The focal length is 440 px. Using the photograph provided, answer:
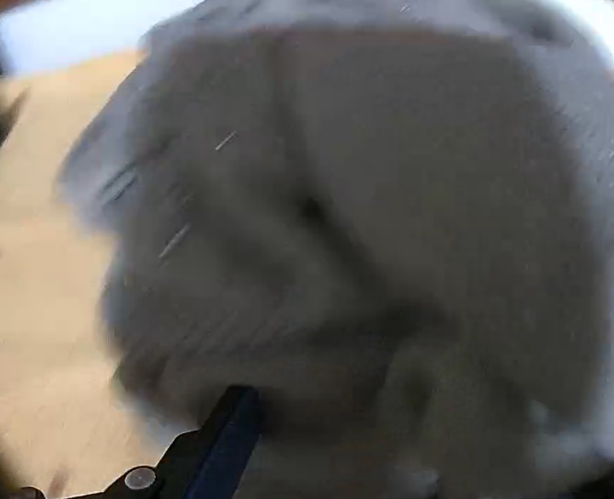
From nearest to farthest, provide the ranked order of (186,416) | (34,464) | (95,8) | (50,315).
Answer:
(186,416)
(34,464)
(50,315)
(95,8)

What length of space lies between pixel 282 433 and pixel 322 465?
14 millimetres

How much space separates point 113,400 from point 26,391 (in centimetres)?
4.6

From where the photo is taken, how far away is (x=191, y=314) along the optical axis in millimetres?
121

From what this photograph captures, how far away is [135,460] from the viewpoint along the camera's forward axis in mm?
140

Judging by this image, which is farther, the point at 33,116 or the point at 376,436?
the point at 33,116

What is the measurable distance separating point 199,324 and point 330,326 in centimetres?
3.8

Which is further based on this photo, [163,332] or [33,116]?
[33,116]

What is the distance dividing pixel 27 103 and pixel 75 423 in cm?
22.4

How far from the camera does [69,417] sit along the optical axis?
0.148m

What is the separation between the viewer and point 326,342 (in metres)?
0.108

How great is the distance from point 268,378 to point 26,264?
0.154 metres

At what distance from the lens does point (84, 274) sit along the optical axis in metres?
0.181

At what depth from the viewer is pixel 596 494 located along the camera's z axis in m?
0.058

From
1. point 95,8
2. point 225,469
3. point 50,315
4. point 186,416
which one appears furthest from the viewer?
point 95,8

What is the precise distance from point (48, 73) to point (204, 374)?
0.279m

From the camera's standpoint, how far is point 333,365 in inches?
4.18

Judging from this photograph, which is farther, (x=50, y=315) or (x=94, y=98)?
(x=94, y=98)

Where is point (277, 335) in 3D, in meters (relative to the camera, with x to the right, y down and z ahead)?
(-0.008, 0.022, 0.111)

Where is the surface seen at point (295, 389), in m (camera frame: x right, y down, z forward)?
(-0.003, 0.035, 0.107)

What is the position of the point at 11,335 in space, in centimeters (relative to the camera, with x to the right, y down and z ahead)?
(-13.9, 3.7, 16.7)

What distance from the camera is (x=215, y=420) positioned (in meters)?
0.096

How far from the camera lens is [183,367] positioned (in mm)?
118
